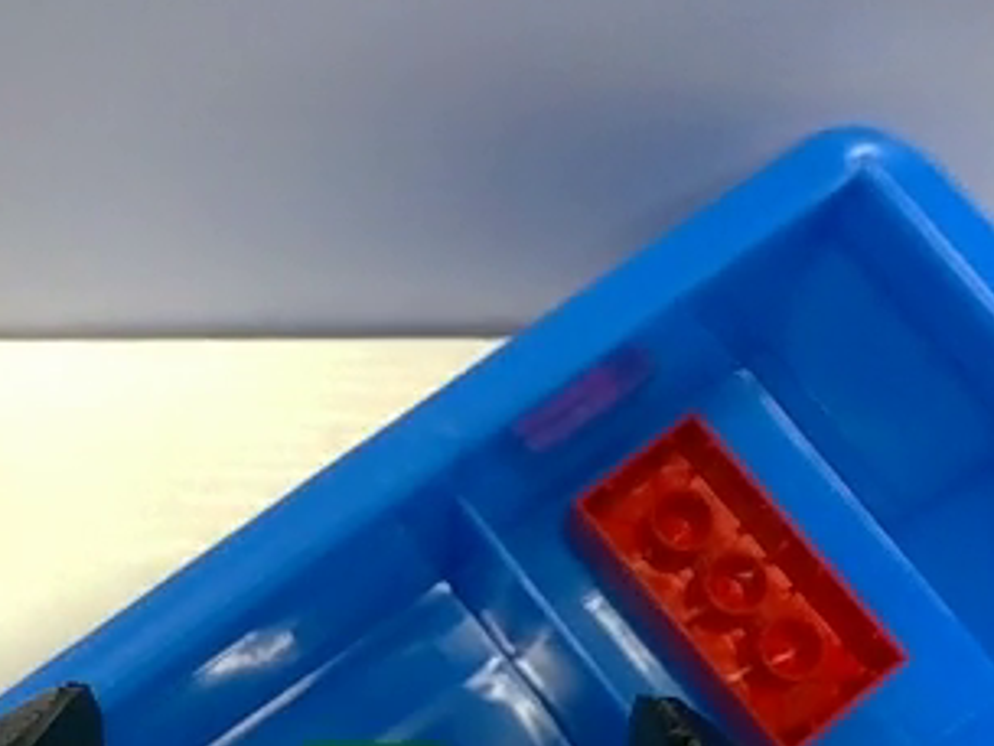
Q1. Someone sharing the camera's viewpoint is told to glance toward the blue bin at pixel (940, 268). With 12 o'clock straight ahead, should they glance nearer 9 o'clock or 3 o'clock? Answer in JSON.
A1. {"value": "3 o'clock"}

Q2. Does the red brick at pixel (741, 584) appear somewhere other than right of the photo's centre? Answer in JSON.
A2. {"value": "no"}

